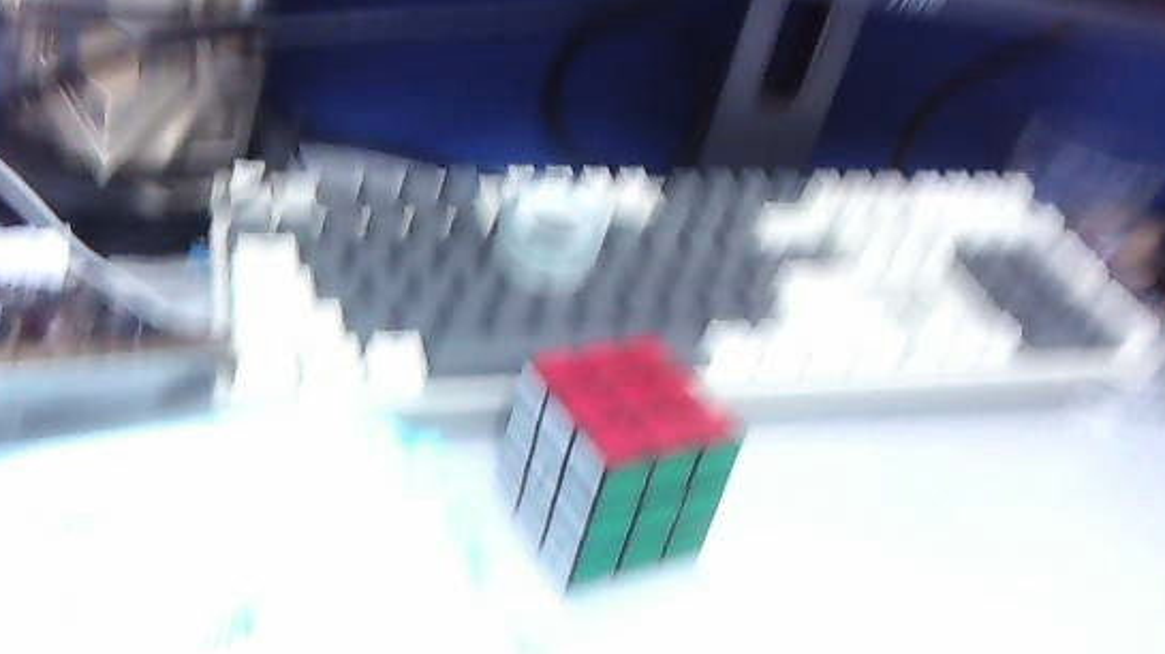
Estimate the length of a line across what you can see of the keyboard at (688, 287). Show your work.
Actual span: about 41.9 cm
Endpoints: (234, 287), (1121, 287)
Apparent span = 1121 - 234 = 887 px
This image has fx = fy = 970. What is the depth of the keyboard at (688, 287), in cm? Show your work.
Depth = focal length * actual span / apparent span = 970 * 41.9 / 887 = 45.8 cm
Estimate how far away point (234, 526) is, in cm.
24.9
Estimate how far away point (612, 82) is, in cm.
57.5
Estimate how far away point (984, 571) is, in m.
0.362
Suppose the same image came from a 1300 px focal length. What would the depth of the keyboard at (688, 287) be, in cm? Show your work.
Depth = focal length * actual span / apparent span = 1300 * 41.9 / 887 = 61.4 cm
